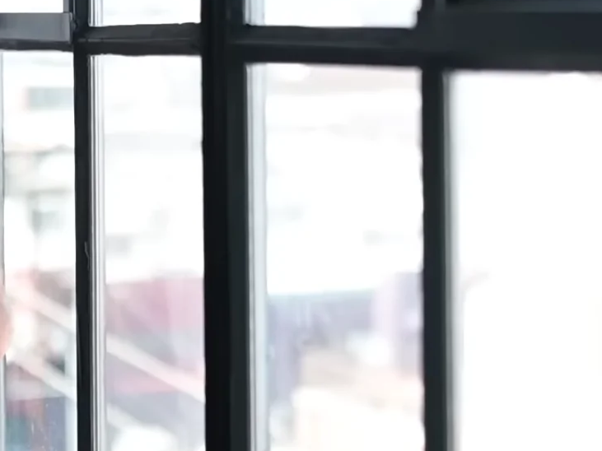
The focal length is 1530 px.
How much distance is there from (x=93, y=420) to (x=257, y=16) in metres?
0.61

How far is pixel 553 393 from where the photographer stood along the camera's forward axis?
1156 millimetres

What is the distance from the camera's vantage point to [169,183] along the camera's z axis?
1669 mm

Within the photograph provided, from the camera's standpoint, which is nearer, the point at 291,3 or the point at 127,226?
the point at 291,3

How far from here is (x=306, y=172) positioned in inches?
55.6

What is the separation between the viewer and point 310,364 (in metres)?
1.45

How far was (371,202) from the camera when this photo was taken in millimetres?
1333

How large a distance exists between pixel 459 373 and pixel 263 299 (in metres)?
0.31

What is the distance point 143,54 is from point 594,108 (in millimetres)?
678

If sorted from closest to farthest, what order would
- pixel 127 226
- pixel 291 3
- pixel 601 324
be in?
1. pixel 601 324
2. pixel 291 3
3. pixel 127 226

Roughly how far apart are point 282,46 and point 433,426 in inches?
14.4

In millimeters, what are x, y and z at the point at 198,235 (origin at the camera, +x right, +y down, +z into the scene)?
(-109, 11, 1624)

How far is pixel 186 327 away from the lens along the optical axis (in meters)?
1.66

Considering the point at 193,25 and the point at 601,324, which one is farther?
the point at 193,25

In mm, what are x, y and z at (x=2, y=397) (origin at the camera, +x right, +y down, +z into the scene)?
(-416, 241, 2114)

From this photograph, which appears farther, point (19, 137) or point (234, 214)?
point (19, 137)

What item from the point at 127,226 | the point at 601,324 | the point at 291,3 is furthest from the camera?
the point at 127,226

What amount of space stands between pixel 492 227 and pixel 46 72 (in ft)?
2.86

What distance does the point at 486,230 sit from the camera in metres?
1.20

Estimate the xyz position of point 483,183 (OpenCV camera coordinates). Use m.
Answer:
(0.14, -0.03, 1.20)

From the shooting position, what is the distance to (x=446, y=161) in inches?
47.8

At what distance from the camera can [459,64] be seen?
116 centimetres

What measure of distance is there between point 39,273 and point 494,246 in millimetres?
966
